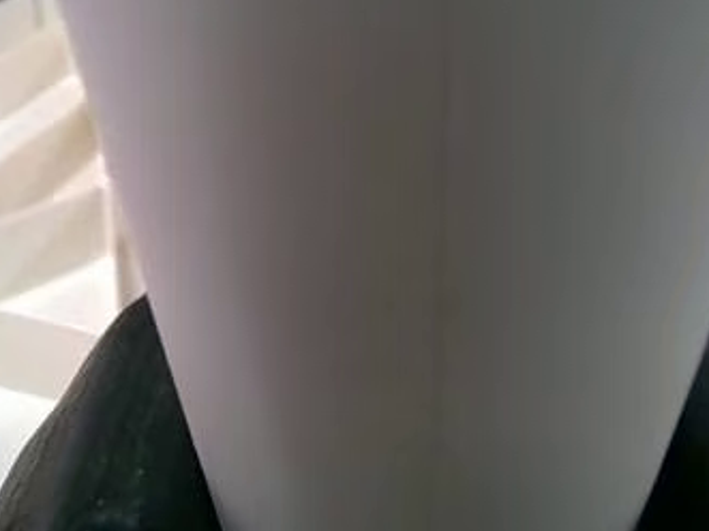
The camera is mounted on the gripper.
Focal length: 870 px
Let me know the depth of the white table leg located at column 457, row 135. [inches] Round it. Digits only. 2
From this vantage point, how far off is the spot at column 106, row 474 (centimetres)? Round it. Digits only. 6
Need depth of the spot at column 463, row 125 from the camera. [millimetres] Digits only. 48
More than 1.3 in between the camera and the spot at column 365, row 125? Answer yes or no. yes
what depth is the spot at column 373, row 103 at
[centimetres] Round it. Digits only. 5
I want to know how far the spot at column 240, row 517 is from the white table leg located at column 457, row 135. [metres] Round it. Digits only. 0.03
